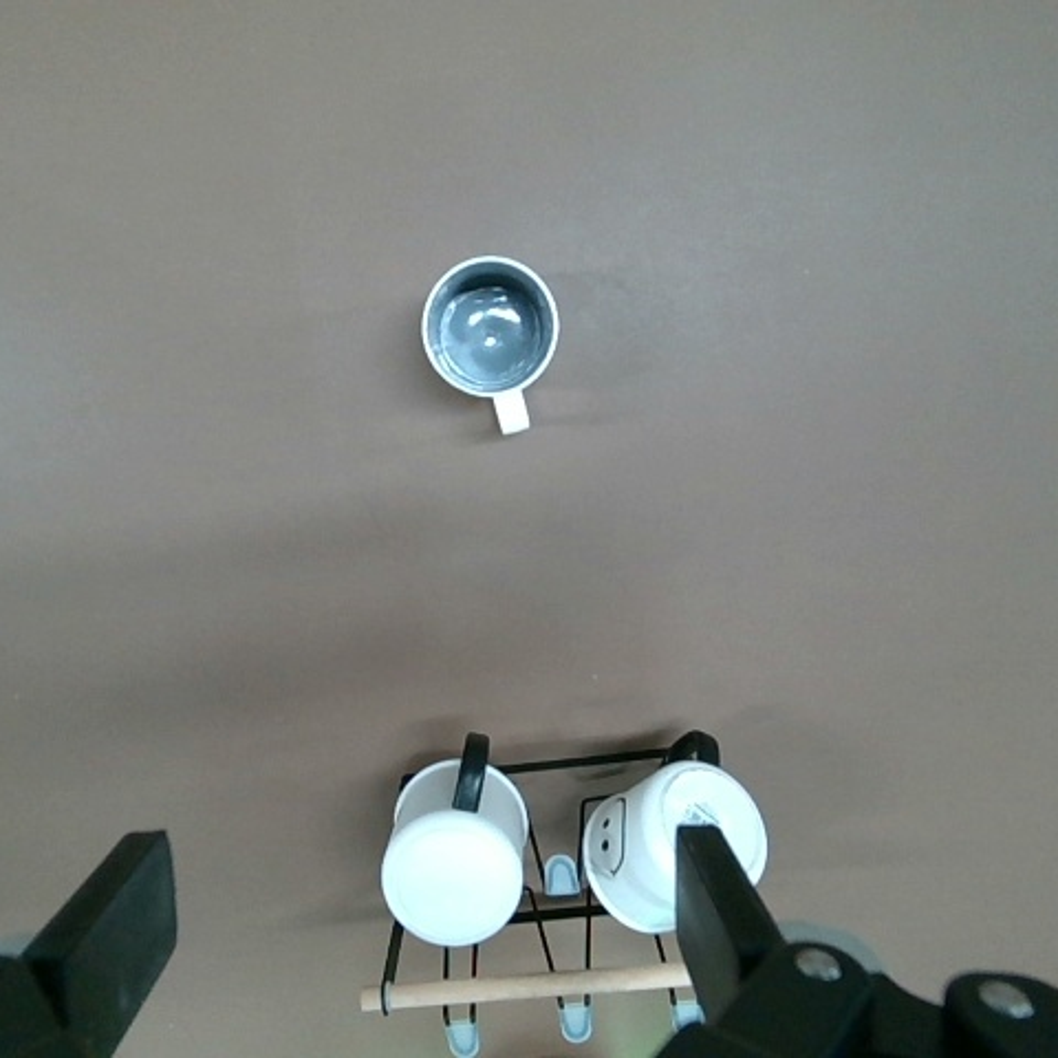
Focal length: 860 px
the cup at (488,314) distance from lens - 56.7cm.
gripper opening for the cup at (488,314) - 8.7cm.
